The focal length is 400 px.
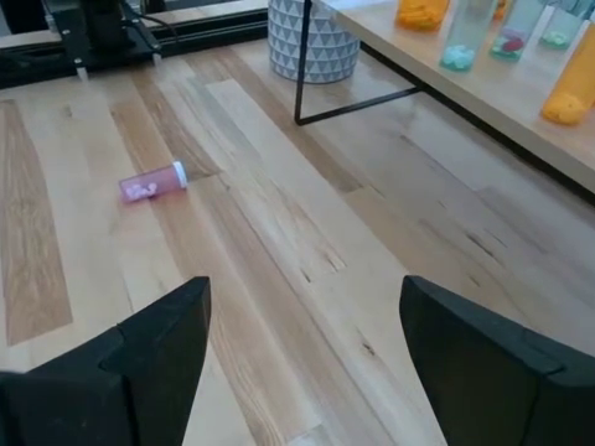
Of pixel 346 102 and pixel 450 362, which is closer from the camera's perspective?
pixel 450 362

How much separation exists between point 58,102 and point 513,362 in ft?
1.911

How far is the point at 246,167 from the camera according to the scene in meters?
0.433

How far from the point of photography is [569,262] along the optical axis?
37.4cm

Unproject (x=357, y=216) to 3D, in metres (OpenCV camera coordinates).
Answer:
(0.057, -0.007, 0.394)

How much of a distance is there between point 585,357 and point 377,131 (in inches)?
17.77

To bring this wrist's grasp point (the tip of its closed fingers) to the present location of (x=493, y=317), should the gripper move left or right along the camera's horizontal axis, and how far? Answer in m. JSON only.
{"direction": "right", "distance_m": 0.035}

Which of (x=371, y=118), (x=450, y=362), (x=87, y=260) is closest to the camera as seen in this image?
(x=450, y=362)

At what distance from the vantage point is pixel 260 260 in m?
0.348

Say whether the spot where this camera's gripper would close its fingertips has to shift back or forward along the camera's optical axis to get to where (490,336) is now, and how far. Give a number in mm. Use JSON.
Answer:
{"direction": "back", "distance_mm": 37}

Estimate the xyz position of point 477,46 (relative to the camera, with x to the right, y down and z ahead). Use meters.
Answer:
(0.124, -0.122, 0.286)

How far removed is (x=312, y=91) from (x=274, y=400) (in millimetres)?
415

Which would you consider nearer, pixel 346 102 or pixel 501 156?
pixel 501 156

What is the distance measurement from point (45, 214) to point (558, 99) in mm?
417

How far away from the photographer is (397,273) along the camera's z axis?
0.350 metres

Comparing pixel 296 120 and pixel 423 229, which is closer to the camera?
pixel 423 229

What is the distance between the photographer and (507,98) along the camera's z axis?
270 millimetres

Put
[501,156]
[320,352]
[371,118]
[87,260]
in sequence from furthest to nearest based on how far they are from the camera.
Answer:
1. [371,118]
2. [501,156]
3. [87,260]
4. [320,352]

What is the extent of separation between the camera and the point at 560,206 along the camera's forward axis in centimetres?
42.4

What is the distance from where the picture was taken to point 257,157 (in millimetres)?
446

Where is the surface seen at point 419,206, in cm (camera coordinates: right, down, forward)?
(12.1, -1.7, 41.0)

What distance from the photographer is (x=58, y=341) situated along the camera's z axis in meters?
0.283

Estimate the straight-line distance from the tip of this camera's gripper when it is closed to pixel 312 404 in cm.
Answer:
19.0

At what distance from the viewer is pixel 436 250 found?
371 millimetres

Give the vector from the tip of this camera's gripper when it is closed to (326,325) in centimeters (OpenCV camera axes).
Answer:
(1.8, 6.0, 20.1)

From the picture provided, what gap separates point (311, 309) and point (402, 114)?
1.046ft

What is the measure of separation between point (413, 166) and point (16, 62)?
524mm
